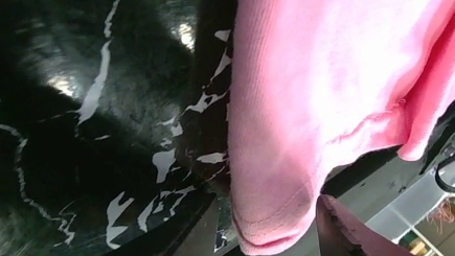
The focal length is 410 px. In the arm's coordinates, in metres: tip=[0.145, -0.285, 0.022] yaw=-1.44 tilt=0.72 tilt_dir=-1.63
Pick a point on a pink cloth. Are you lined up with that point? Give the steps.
Pink cloth: pixel (384, 2)
Spot straight below the gripper: (263, 200)
Error right in the image ≈ 0.055 m
Error up in the image ≈ 0.055 m
Image right, in the arm's axes = (cos(yaw), sin(yaw)) = (cos(-1.44), sin(-1.44)) = (0.130, -0.991)
Image up, in the arm's axes = (-sin(yaw), cos(yaw)) = (0.991, 0.130)
Move = error right · image right + error up · image up = 0.055 · (0.130, -0.991) + 0.055 · (0.991, 0.130) = (0.062, -0.047) m
Target = tip + move = (0.145, -0.285) + (0.062, -0.047) = (0.207, -0.332) m
Distance to move = √(0.062² + (-0.047)²) = 0.078 m
Lined up (within 0.02 m)? 0.078 ≥ 0.02, so no
